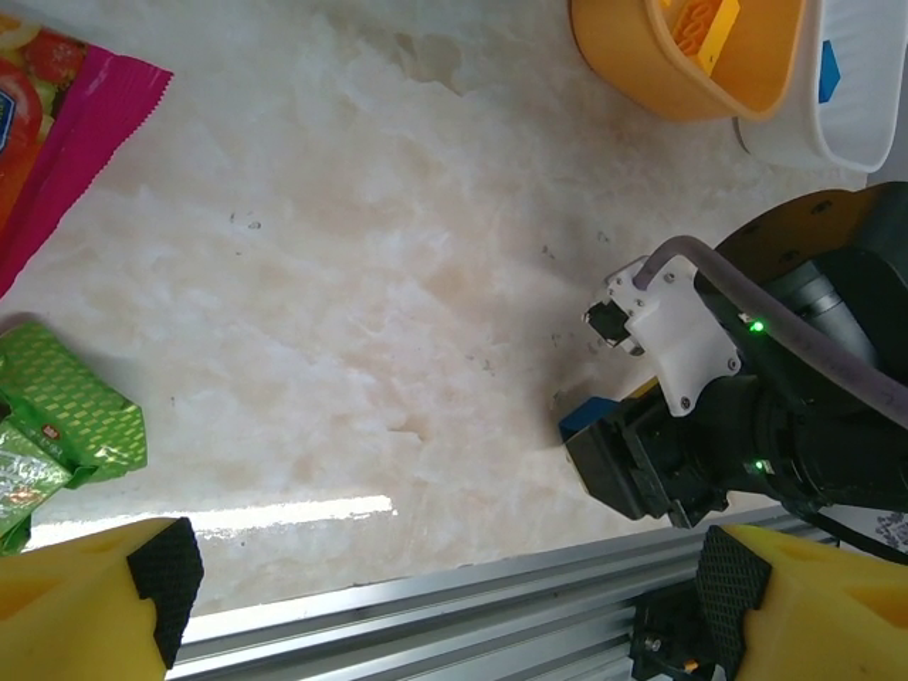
to get to the orange plastic tub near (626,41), which way does the gripper go and how far on each axis
Measure in centimetres. Round it.
Answer:
right by 10 / up by 9 / forward by 28
